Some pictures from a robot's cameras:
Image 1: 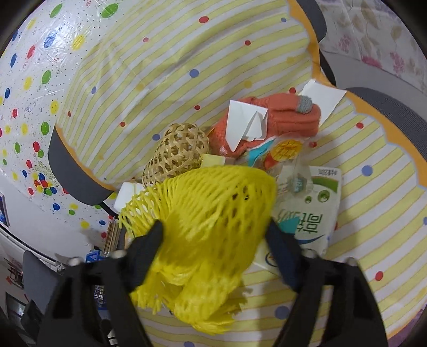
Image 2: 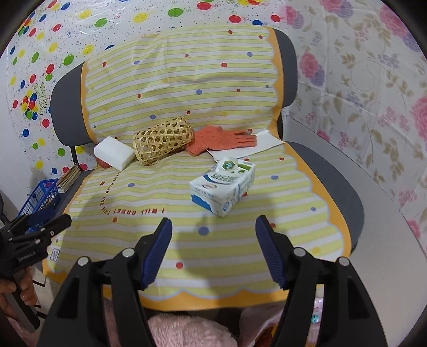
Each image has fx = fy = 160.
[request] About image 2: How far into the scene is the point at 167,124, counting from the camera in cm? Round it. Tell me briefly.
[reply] Roughly 35 centimeters from the viewpoint.
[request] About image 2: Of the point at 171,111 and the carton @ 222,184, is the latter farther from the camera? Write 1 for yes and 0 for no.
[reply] 0
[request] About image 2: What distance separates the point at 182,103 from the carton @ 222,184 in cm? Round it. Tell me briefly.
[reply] Roughly 26 centimeters.
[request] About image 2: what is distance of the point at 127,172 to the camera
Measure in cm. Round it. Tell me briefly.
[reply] 36 centimeters from the camera.
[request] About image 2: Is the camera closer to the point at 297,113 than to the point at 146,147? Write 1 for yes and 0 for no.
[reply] 0
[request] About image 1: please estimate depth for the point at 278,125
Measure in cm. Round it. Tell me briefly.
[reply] Roughly 21 centimeters from the viewpoint.
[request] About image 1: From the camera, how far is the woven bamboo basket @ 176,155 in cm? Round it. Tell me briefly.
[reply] 21 centimeters from the camera.
